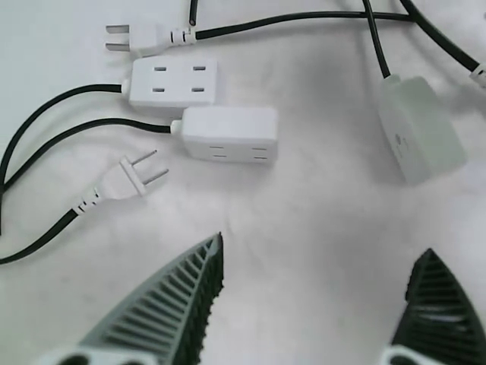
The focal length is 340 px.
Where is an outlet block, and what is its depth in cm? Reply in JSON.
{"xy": [228, 134], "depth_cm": 15.7}
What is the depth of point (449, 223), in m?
0.169
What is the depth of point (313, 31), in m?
0.185
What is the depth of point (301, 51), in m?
0.184
